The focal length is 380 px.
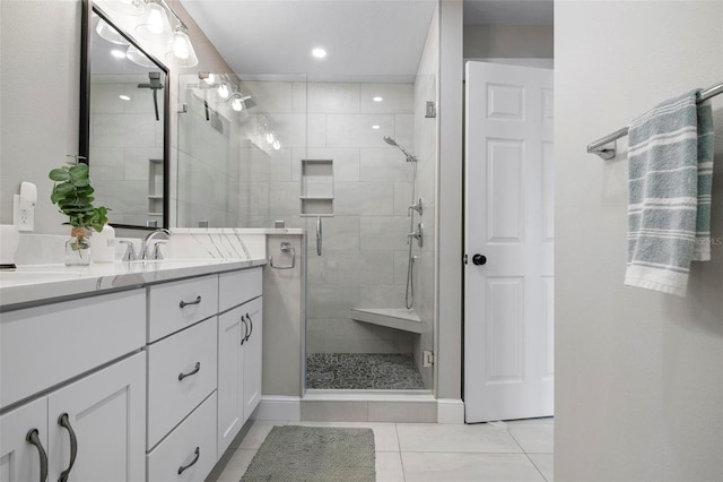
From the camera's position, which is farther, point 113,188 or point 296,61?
point 296,61

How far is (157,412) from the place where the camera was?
42.2 inches

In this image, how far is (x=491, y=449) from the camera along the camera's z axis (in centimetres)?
190

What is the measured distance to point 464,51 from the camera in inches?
104

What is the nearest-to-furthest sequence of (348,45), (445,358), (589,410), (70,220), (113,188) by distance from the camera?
(589,410) < (70,220) < (113,188) < (445,358) < (348,45)

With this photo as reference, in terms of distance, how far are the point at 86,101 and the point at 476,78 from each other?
1.95 m

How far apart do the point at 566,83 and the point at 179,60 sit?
216 cm

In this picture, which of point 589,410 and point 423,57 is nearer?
point 589,410

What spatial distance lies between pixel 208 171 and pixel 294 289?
1.03m

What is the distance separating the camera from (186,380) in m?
1.26

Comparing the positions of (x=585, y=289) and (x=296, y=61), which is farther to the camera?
(x=296, y=61)

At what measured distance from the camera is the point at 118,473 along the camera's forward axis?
906 mm

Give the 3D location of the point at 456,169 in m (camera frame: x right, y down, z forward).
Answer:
(0.56, -0.42, 2.23)

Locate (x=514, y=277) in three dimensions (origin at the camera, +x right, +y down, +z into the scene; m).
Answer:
(0.90, 0.22, 2.24)

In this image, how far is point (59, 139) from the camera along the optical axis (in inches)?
57.4

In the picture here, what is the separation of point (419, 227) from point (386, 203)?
35 cm

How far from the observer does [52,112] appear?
4.67ft

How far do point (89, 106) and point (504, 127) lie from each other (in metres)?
2.08

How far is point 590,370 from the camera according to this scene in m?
1.09

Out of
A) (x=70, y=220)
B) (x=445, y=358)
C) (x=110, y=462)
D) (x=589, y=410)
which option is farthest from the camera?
(x=445, y=358)

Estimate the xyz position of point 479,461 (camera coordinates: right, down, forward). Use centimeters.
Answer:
(56, 104, 179)

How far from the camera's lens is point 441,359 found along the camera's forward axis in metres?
2.21

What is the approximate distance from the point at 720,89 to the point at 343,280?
7.71 ft
